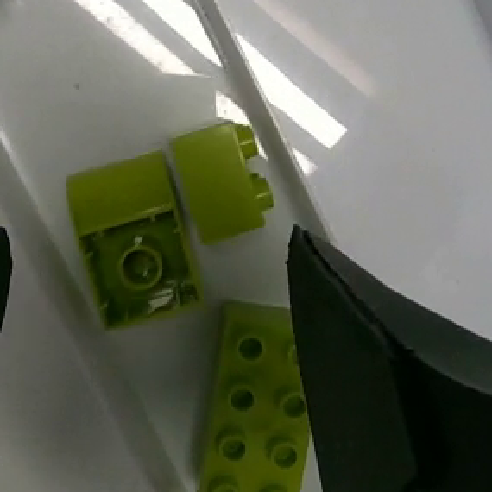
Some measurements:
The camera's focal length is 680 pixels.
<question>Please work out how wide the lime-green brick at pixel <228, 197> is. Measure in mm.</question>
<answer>19 millimeters.</answer>
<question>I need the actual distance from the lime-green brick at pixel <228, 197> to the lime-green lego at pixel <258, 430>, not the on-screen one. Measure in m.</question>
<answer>0.076 meters.</answer>
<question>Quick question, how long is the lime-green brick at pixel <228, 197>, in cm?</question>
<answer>3.1 centimeters.</answer>
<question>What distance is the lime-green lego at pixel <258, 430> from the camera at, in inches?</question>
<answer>8.2 inches.</answer>
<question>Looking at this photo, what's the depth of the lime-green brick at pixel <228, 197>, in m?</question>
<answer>0.191 meters.</answer>
